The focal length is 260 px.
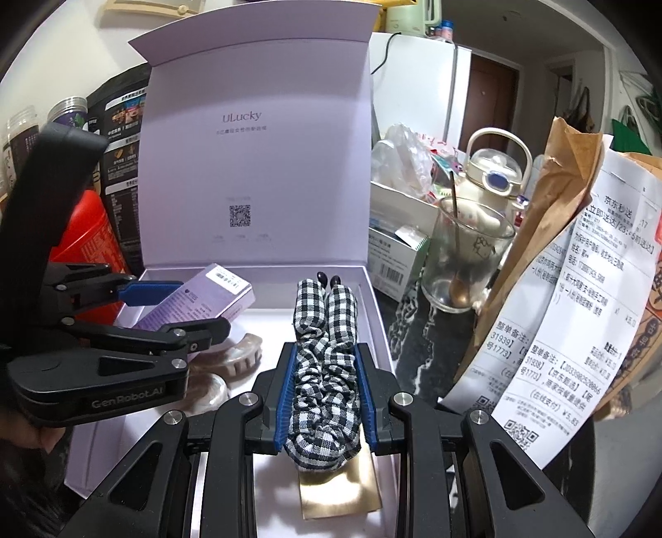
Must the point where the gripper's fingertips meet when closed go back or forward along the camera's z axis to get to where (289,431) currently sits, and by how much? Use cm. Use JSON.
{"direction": "back", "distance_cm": 4.5}

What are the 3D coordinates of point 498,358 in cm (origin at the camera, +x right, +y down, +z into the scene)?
(11.0, 4.9, 13.1)

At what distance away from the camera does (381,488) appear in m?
0.108

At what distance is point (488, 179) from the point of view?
241mm

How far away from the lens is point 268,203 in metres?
0.202

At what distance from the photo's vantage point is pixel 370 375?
3.64 inches

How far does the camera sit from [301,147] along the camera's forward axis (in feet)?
0.617

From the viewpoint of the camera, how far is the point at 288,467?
5.61 inches

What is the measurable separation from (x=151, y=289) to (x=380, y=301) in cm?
22.2

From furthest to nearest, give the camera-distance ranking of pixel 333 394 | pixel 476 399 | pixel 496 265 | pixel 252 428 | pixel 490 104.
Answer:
pixel 490 104
pixel 496 265
pixel 476 399
pixel 333 394
pixel 252 428

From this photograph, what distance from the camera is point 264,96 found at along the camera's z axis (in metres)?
0.171

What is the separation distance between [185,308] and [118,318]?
0.081 m

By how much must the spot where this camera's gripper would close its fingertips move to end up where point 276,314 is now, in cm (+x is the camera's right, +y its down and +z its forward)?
(-5.1, -0.5, 11.8)

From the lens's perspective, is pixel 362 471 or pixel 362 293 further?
pixel 362 293

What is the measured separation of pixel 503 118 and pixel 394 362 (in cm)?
377.9

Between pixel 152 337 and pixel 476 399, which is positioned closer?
pixel 152 337

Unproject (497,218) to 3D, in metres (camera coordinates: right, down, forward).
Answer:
(0.203, -0.076, 0.246)

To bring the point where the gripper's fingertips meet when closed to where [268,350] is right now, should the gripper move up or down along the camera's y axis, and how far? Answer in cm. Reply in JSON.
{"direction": "down", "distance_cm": 2.4}

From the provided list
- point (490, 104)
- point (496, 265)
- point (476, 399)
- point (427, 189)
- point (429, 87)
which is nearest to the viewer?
point (476, 399)

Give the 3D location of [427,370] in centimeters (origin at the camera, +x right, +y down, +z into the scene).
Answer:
(9.2, 8.0, 21.1)

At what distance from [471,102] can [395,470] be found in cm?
378.6

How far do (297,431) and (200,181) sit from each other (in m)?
0.204

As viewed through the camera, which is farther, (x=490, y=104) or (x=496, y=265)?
(x=490, y=104)

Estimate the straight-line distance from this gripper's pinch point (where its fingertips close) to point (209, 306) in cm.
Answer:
8.9

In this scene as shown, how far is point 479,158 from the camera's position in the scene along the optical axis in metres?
0.258

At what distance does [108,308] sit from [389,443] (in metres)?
0.253

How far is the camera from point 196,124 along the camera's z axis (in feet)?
0.568
